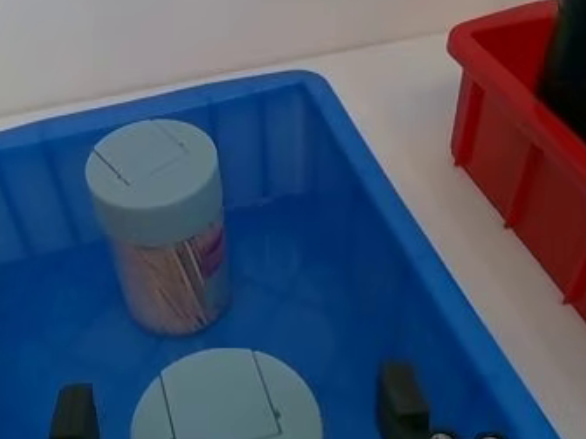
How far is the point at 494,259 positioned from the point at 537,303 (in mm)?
27

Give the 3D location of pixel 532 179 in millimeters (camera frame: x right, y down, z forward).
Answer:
(102, -18, 310)

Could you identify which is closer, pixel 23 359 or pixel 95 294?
pixel 23 359

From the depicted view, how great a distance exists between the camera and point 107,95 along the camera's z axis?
411 millimetres

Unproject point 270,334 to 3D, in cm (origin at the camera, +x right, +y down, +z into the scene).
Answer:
(-1.0, 4.7, 29.0)

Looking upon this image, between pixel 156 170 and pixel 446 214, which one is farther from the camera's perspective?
pixel 446 214

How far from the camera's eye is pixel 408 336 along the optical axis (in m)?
0.247

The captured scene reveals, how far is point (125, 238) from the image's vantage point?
23.7 centimetres

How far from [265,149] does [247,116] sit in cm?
2.3

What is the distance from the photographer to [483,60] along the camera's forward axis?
31.1 cm

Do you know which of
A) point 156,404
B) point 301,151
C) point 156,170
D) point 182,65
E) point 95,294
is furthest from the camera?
point 182,65

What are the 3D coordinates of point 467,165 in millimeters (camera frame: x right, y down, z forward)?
(88, -28, 363)

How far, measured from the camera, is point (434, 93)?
0.415m

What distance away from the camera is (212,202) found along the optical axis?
0.799 feet

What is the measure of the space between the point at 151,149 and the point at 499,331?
0.164 meters

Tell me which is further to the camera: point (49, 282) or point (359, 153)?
point (49, 282)

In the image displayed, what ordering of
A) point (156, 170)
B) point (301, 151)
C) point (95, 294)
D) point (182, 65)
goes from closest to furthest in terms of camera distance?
point (156, 170) → point (95, 294) → point (301, 151) → point (182, 65)

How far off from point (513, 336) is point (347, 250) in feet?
0.249

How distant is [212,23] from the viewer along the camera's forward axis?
1.314 ft

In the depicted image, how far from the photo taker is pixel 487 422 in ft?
0.675

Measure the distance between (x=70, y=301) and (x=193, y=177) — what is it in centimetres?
10.3

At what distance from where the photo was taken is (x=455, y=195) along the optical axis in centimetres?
35.6
